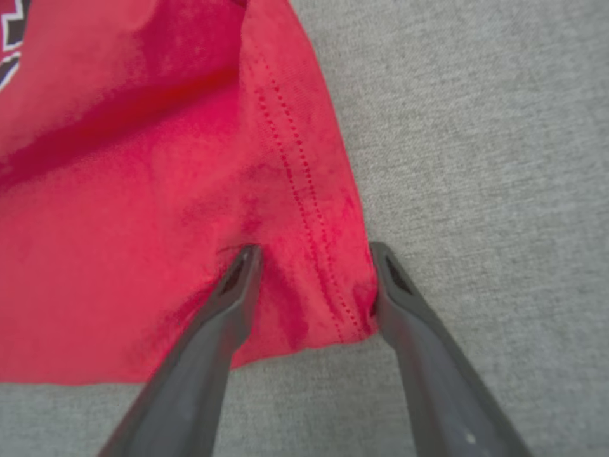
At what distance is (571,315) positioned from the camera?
80mm

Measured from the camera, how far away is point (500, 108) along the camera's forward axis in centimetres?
9.4

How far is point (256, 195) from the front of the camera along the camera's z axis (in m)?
0.10

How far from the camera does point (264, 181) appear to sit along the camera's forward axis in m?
0.10

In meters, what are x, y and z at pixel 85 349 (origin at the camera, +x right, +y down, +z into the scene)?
(-0.079, 0.044, 0.111)

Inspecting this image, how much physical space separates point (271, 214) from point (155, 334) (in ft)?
0.19

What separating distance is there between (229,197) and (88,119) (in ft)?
0.20

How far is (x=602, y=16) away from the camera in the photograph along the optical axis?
9.2cm

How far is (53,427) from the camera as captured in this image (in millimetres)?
111

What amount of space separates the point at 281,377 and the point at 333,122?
0.261 feet

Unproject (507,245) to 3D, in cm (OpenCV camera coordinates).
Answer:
(5.7, 0.5, 8.8)

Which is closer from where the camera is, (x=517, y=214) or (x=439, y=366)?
(x=439, y=366)

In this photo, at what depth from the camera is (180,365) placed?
0.218ft

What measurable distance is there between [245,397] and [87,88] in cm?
11.1

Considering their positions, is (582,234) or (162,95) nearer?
(582,234)

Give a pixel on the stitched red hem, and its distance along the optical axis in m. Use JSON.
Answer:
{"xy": [302, 191], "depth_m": 0.095}

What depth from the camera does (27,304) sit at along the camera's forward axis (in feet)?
0.39
